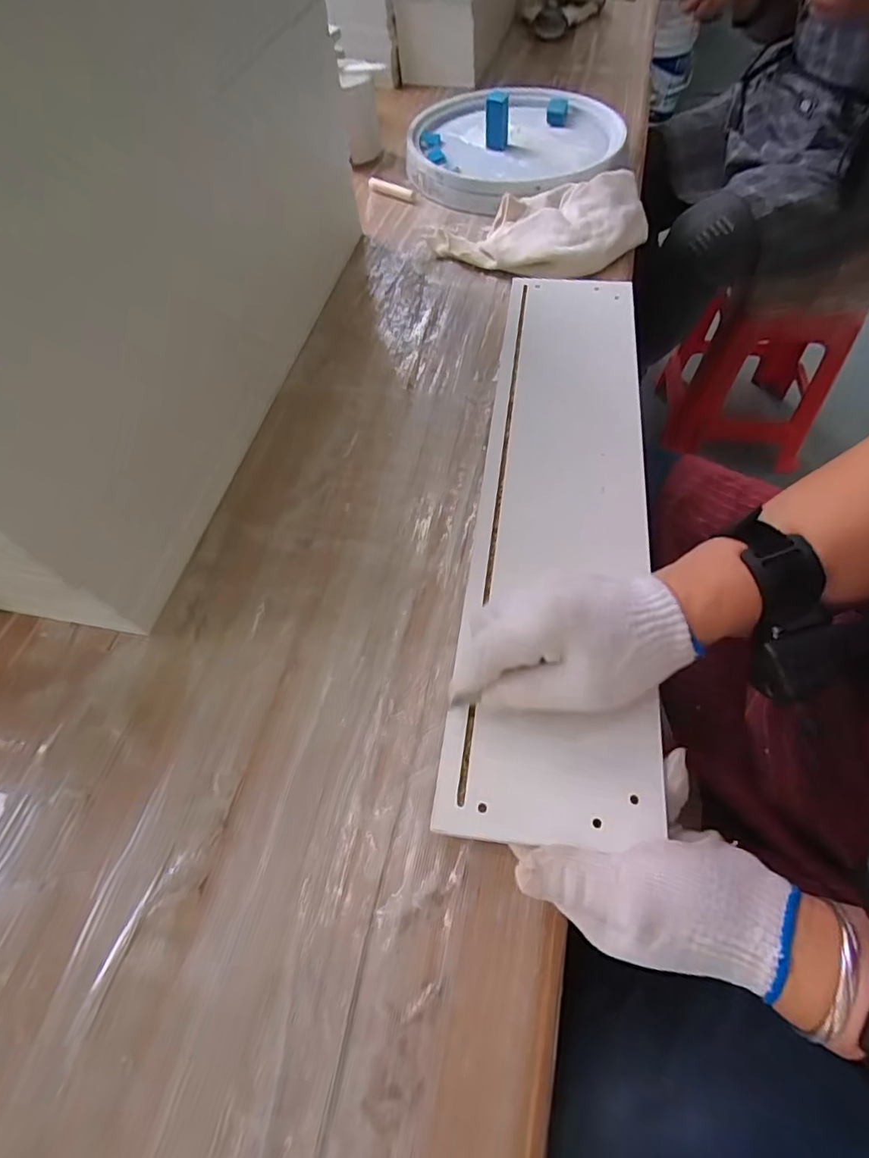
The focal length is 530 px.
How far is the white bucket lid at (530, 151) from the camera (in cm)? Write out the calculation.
Edge pixels: (410, 185), (613, 109)
Real span ~ 30.4 cm
Span in pixels = sqrt((613 - 410)**2 + (185 - 109)**2) = 217 px
Depth = focal length * real span / span in pixels = 530 * 30.4 / 217 = 74.2 cm
